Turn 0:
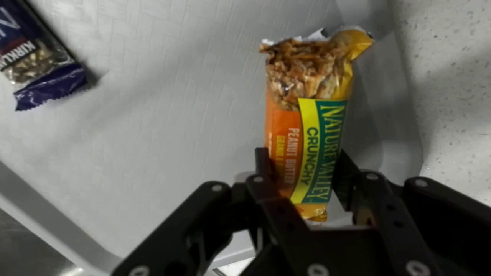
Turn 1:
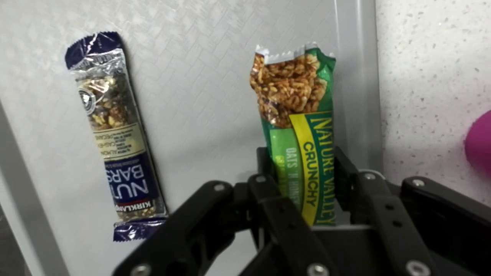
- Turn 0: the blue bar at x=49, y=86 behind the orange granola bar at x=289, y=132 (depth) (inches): 1.1
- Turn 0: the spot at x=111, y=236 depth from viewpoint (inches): 10.2
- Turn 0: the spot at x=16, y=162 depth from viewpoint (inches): 8.6
